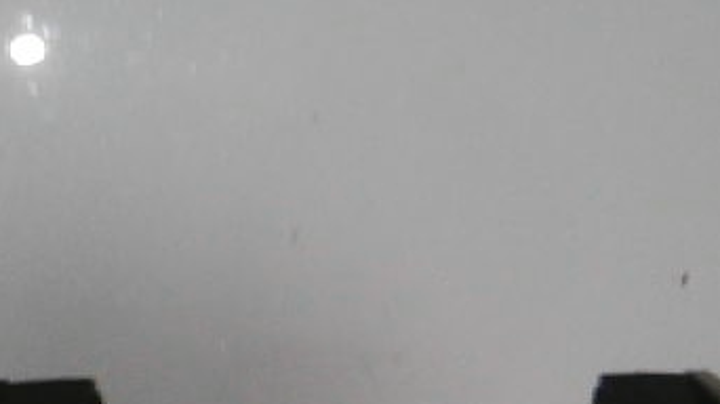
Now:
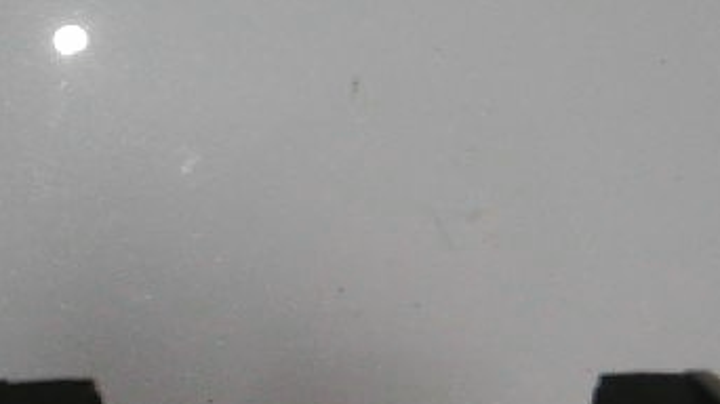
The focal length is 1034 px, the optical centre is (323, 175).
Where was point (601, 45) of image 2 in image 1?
[513, 202]
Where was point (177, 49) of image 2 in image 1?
[131, 198]
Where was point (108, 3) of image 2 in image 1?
[68, 151]
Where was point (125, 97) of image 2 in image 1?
[82, 244]
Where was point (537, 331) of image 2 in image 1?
out of view
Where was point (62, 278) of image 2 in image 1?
out of view
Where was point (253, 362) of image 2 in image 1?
out of view
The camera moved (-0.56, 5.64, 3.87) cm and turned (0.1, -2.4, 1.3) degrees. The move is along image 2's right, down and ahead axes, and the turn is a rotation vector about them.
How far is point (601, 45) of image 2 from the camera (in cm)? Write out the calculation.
In image 1: (513, 202)
Lens distortion: small
Corrected for the turn = (513, 202) rotated by (-0.1, 2.4, -1.3) degrees = (559, 199)
Parallax in y = 199 − 45 = 154 px
Pixels from centre = 199 − 175 = 24 px
Depth = (focal length × move down − pixels from centre × move ahead) ÷ parallax = (1034 × 5.64 − 24 × 3.87) ÷ 154 = (5831.76 − 92.88) ÷ 154 = 5738.88 ÷ 154 = 37.3 cm
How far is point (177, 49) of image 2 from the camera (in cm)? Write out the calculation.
In image 1: (131, 198)
Lens distortion: small
Corrected for the turn = (131, 198) rotated by (-0.1, 2.4, -1.3) degrees = (176, 203)
Parallax in y = 203 − 49 = 154 px
Pixels from centre = 203 − 175 = 28 px
Depth = (focal length × move down − pixels from centre × move ahead) ÷ parallax = (1034 × 5.64 − 28 × 3.87) ÷ 154 = (5831.76 − 108.36) ÷ 154 = 5723.4 ÷ 154 = 37.2 cm
